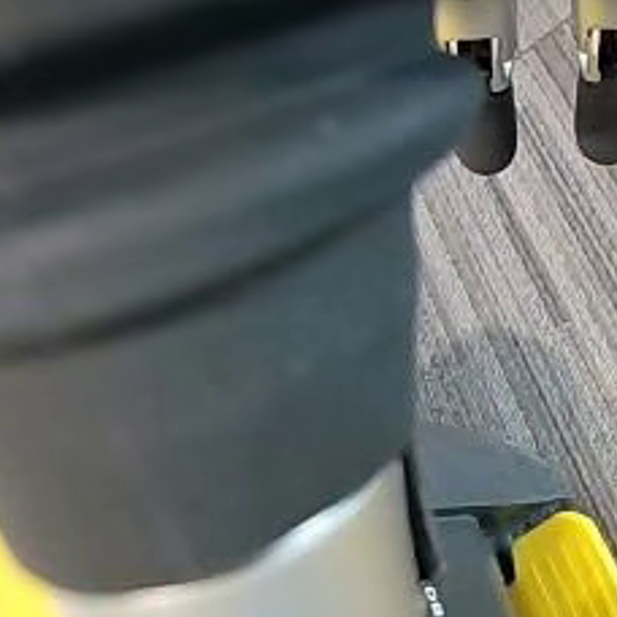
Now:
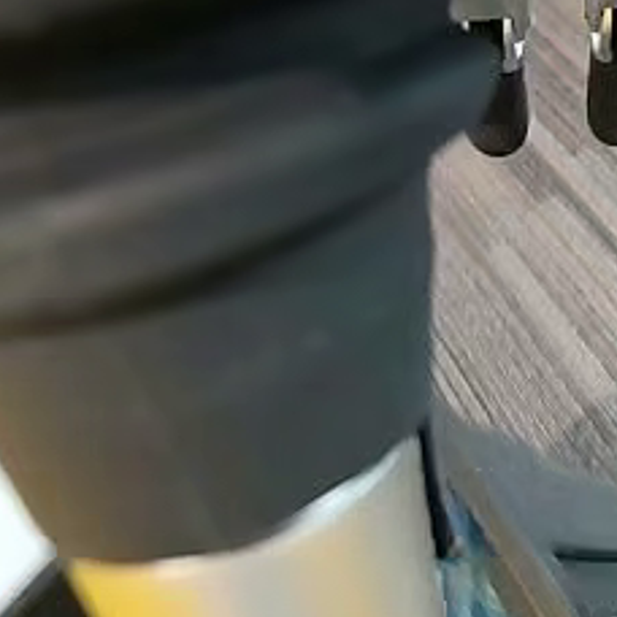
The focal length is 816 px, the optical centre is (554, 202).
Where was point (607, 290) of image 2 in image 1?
[484, 222]
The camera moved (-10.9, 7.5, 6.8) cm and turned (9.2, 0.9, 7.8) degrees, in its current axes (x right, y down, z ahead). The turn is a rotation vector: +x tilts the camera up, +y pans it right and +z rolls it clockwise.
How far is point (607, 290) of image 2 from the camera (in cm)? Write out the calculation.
Match in image 1: (484, 222)
Lens distortion: small
Without the rotation = (484, 222) rotated by (-9.2, -0.9, -7.8) degrees = (482, 365)
Shift in x = 482 - 607 = -125 px
Pixels from centre = 482 - 554 = -72 px
Depth = (focal length * move right - pixels from centre * move ahead) / shift = (816 * (-10.9) - (-72) * 6.8) / (-125) = (-8894.4 - (-489.6)) / (-125) = -8404.8 / (-125) = 67.2 cm
